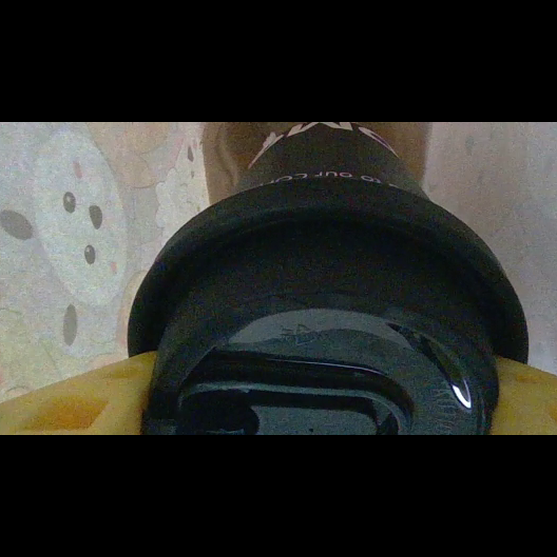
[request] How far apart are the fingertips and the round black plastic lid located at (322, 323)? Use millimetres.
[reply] 34
